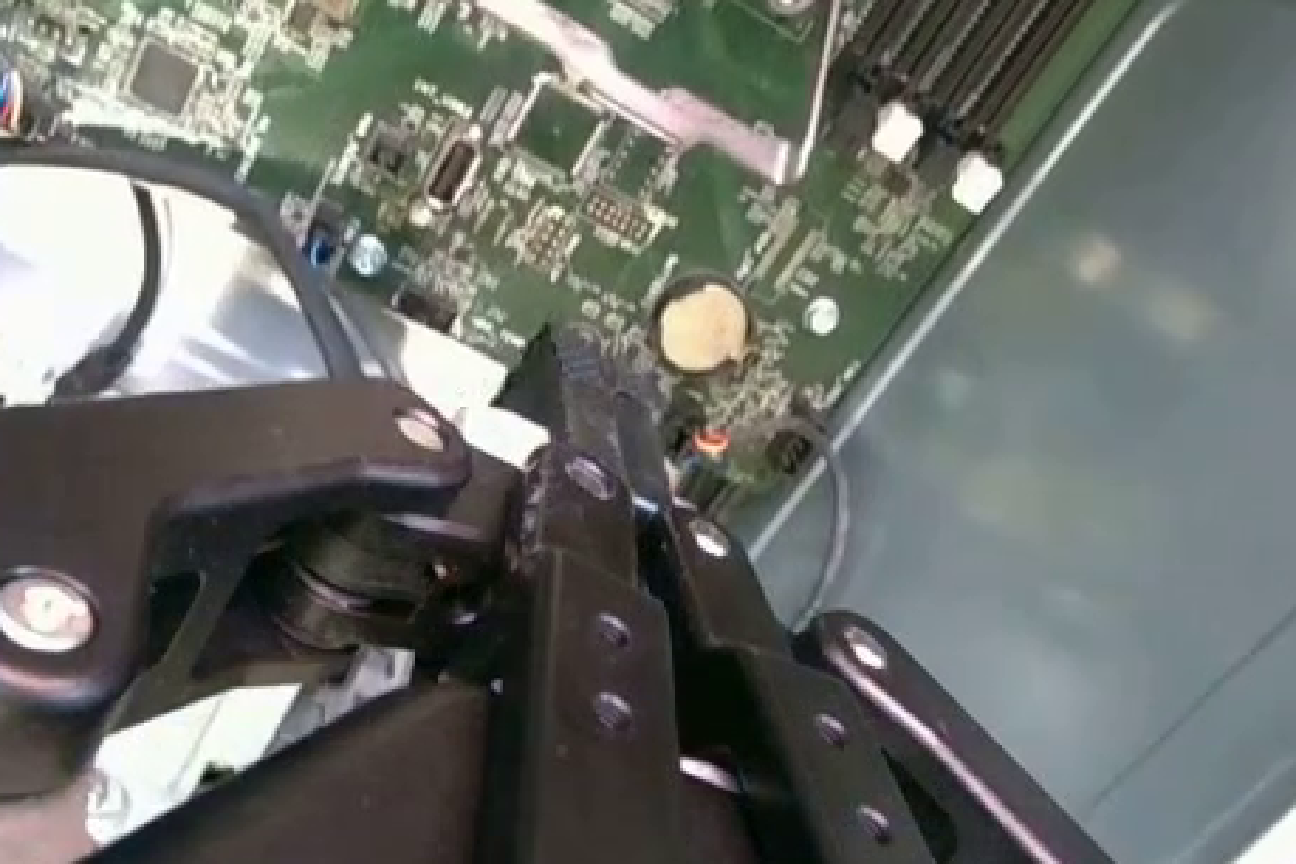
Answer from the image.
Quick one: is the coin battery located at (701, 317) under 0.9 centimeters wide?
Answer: Nope
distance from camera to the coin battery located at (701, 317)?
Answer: 242 millimeters
